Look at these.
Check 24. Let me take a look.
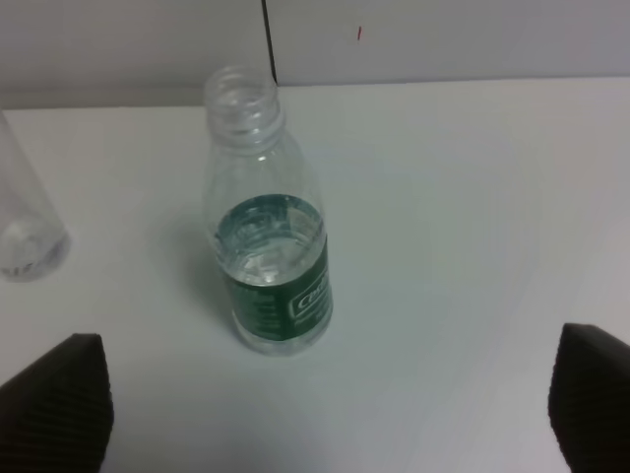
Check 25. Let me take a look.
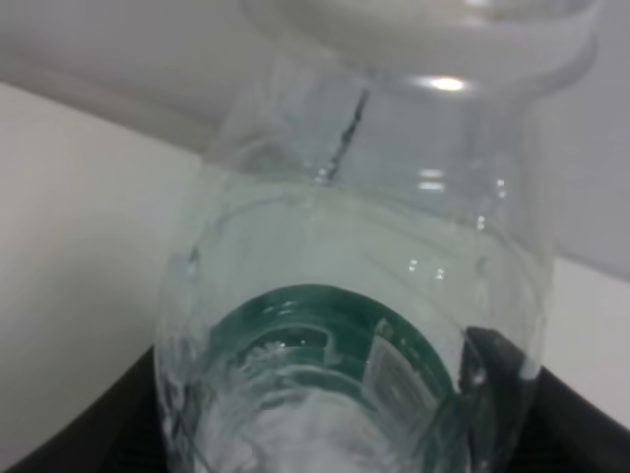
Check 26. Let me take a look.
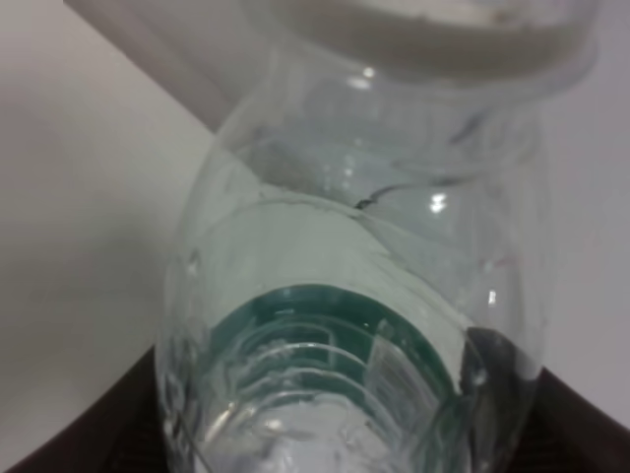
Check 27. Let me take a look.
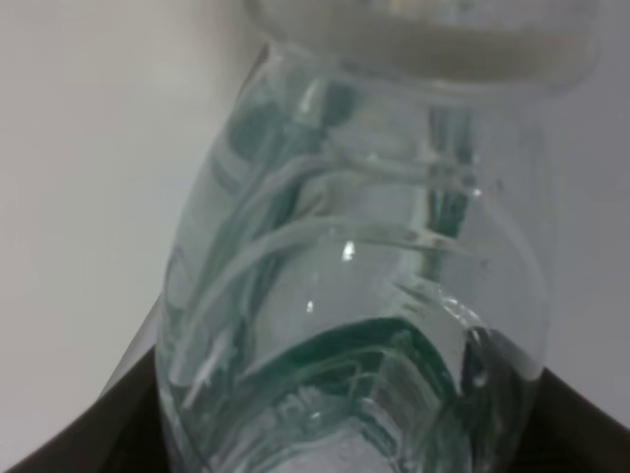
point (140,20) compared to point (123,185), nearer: Point (140,20).
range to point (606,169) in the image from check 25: 310 millimetres.
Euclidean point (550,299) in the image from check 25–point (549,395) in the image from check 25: 255 millimetres.
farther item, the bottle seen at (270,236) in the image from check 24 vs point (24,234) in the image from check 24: Point (24,234) in the image from check 24.
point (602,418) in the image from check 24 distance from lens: 100 millimetres.
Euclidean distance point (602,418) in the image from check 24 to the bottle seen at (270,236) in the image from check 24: 191 millimetres.
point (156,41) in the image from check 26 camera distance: 327 millimetres.
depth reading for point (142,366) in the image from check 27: 112 millimetres.
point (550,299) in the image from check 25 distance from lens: 331 millimetres.
